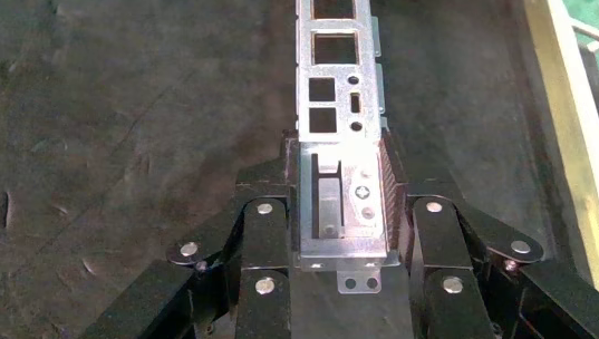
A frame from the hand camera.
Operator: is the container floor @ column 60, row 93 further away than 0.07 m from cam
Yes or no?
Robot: yes
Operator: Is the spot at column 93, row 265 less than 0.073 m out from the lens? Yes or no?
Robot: no
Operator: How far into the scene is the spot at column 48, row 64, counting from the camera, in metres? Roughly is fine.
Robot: 0.16 m
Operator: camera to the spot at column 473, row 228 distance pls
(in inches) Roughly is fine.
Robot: 4 in
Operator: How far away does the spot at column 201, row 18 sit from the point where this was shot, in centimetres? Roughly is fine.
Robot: 20 cm
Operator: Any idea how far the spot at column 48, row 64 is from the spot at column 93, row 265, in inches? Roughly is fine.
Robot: 3 in
